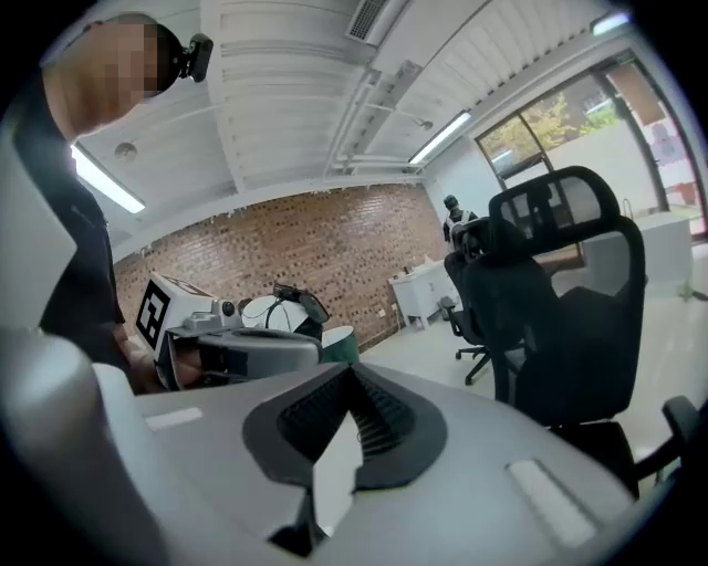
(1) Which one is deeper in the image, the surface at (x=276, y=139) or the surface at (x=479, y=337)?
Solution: surface at (x=276, y=139)
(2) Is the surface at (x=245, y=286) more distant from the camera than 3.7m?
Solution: No
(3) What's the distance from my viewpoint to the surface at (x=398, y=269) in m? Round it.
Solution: 2.7
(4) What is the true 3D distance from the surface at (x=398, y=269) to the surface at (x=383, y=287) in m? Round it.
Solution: 0.5
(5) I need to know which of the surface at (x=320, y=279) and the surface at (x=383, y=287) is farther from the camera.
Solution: surface at (x=383, y=287)
